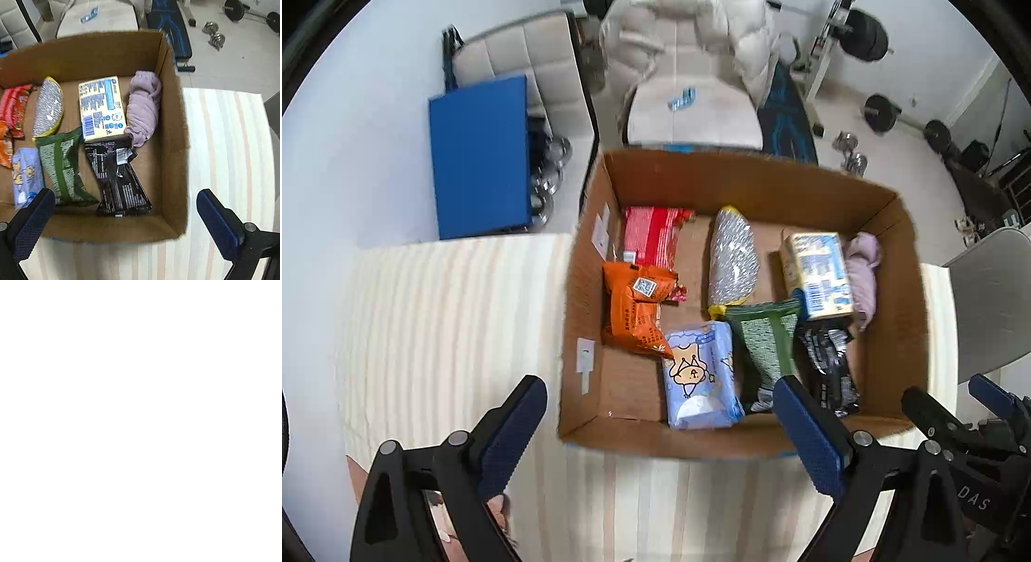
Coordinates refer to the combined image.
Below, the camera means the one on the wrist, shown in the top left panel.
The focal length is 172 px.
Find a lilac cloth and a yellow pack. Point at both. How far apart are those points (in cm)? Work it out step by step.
Lilac cloth: pixel (145, 108), depth: about 22.8 cm
Yellow pack: pixel (100, 108), depth: about 22.4 cm
Difference in the image plane: about 6.0 cm
Depth difference = 22.8 - 22.4 = 0.4 cm
Straight-line distance = sqrt(difference in the image plane^2 + depth difference^2) = sqrt(6.0^2 + 0.4^2) = 6.0 cm
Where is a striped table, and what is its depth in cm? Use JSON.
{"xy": [222, 147], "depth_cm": 26.3}
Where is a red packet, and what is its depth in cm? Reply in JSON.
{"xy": [14, 110], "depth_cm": 25.0}
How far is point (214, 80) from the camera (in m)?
1.038
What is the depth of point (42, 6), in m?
1.111
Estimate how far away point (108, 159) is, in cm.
23.2
